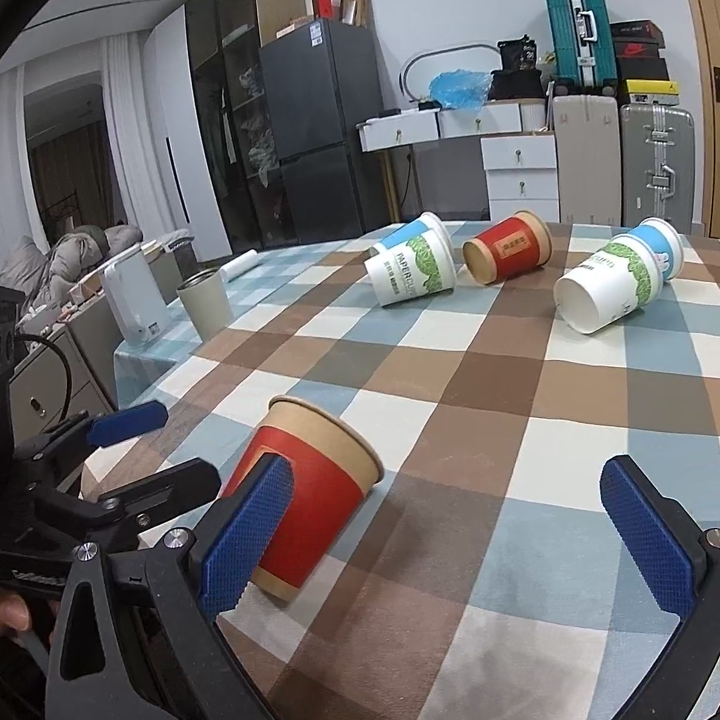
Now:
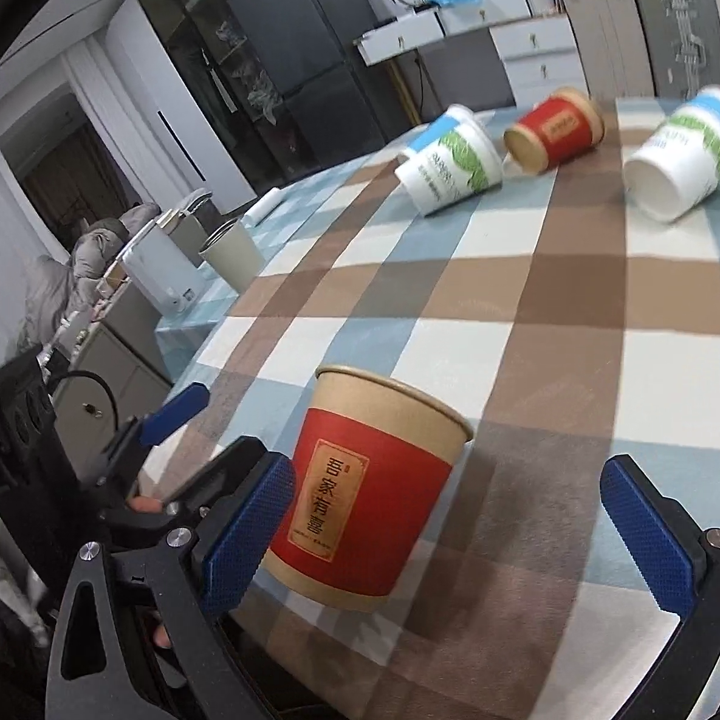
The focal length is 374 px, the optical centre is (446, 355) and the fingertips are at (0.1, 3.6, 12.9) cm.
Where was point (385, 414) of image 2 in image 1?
[323, 438]
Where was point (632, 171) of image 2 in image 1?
[562, 289]
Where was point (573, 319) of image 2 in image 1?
[487, 405]
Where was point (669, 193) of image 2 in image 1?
[590, 310]
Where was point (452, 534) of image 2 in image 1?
[360, 558]
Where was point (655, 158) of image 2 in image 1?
[580, 279]
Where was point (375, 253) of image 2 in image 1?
[334, 330]
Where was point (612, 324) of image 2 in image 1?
[520, 412]
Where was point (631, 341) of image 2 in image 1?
[533, 426]
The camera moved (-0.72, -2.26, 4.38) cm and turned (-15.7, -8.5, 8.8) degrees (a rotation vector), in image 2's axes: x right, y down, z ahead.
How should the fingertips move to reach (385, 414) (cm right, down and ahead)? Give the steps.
In image 1: (323, 438)
Lens distortion: too large to triangulate
Depth ≈ 12.6 cm
Right of the camera = (x - centre x) * depth / focal length = (385 - 446) * 12.6 / 374 = -2.1 cm
Down from the camera = (y - centre y) * depth / focal length = (414 - 355) * 12.6 / 374 = 2.0 cm
From the fingertips = (right, down, depth) - fingertips = (-2.1, 2.0, 12.6) - (0.1, 3.6, 12.9) = (-2.2, -1.6, -0.3) cm
Between the fingers? maybe
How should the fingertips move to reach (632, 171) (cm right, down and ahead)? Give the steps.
In image 1: (562, 289)
Lens distortion: too large to triangulate
Depth ≈ 22.7 cm
Right of the camera ≈ 13.8 cm
Down from the camera ≈ -13.7 cm
From the fingertips = (right, down, depth) - fingertips = (13.8, -13.7, 22.7) - (0.1, 3.6, 12.9) = (13.7, -17.3, 9.8) cm
Between the fingers? no
